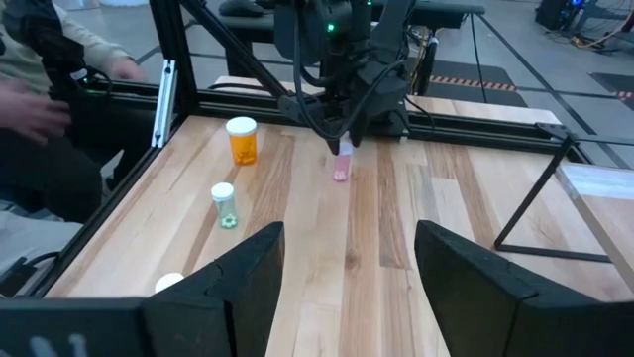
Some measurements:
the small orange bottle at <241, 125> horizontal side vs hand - Left.
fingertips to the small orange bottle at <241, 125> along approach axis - 15.6 inches.
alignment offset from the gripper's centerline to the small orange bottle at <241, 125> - 5.3 inches left and 1.6 inches down.
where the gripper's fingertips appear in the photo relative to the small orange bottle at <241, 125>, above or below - Below.
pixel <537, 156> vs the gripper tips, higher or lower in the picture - Higher.
